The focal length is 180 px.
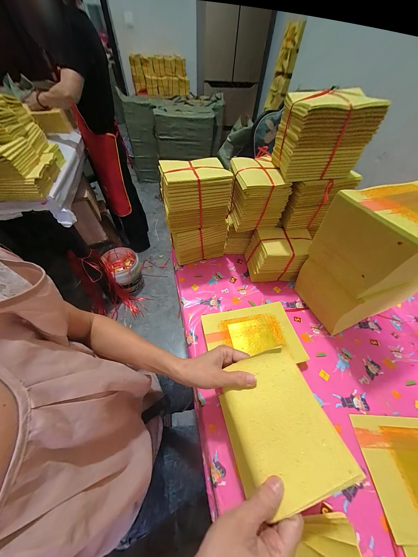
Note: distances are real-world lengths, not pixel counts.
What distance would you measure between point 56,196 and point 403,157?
1462mm

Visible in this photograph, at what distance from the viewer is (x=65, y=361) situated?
0.690 feet

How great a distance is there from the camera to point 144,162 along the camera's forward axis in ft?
7.180

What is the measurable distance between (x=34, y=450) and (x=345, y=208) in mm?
522

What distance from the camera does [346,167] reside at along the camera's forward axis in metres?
0.405

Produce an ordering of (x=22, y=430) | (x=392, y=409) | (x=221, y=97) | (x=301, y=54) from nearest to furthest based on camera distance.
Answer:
1. (x=22, y=430)
2. (x=392, y=409)
3. (x=301, y=54)
4. (x=221, y=97)

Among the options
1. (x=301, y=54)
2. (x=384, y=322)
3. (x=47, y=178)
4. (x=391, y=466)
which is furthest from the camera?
(x=301, y=54)

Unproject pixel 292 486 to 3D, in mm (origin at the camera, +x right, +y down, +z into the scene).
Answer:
(95, 238, 208)

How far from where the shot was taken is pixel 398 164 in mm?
815

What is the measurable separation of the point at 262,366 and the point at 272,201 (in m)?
0.386

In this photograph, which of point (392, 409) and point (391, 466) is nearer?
point (391, 466)

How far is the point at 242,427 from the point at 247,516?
0.075 meters

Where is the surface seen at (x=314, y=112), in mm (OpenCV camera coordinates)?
(186, -293, 322)

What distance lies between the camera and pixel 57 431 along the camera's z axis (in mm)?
176

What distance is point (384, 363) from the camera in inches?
17.91

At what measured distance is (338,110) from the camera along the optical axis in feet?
1.059

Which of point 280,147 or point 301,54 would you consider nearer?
point 280,147

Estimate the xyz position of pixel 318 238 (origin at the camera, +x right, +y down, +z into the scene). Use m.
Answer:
(0.250, -0.093, 0.419)

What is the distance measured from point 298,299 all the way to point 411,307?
1.138 ft

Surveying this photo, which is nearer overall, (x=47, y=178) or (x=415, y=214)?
(x=415, y=214)

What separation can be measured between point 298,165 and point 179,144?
179.6 cm

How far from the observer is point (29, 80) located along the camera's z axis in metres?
1.420

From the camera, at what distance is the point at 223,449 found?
348 mm
